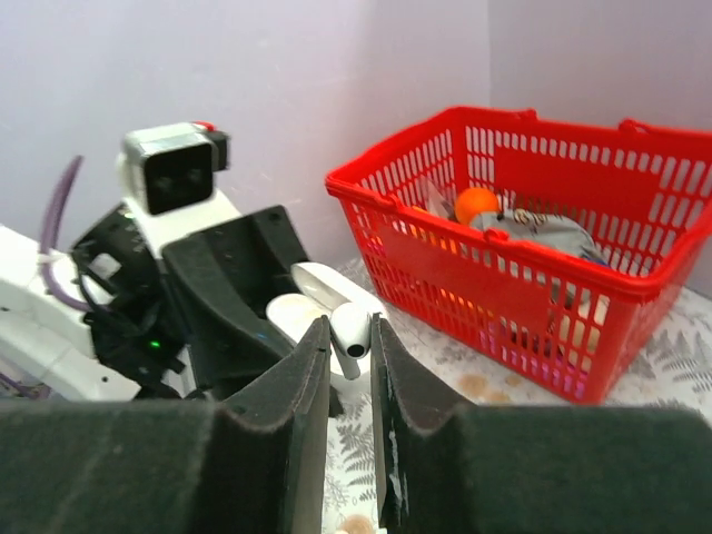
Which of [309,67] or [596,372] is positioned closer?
[596,372]

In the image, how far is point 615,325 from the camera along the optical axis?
40.6cm

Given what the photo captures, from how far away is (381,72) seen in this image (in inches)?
30.55

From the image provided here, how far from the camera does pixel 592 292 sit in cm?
39.0

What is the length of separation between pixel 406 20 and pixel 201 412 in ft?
2.79

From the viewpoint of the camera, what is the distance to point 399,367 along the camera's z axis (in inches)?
3.84

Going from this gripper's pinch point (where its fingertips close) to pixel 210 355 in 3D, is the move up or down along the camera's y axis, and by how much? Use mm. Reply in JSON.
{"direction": "down", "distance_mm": 25}

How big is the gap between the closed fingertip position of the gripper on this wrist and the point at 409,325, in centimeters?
56.7

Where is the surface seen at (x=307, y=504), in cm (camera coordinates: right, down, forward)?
(-0.8, 3.8, 7.0)

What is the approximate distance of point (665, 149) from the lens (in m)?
0.55

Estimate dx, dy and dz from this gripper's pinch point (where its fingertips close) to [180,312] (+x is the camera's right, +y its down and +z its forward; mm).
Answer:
(-94, 3, 86)

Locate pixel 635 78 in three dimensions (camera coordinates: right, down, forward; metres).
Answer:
(0.404, -0.280, 0.625)

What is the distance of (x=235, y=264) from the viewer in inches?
9.89

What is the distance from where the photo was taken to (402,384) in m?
0.09

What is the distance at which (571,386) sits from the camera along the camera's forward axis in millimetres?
515

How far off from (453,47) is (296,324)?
77.6cm

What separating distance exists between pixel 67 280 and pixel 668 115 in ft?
2.47

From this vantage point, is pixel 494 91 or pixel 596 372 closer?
pixel 596 372

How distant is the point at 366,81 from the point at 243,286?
0.63 meters

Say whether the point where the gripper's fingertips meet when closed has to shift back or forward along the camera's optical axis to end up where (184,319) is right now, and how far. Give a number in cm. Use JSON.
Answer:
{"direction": "forward", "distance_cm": 8.9}

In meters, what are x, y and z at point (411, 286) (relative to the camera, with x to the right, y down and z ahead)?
(0.082, 0.022, 0.658)

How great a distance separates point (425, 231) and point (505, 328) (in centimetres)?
15.7

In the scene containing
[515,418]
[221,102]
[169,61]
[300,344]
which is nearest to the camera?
[515,418]

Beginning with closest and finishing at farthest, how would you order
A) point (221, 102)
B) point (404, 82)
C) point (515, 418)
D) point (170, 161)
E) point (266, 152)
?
1. point (515, 418)
2. point (170, 161)
3. point (221, 102)
4. point (266, 152)
5. point (404, 82)

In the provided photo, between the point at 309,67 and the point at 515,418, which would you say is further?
the point at 309,67

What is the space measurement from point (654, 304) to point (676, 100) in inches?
12.82

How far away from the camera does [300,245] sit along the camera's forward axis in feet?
0.84
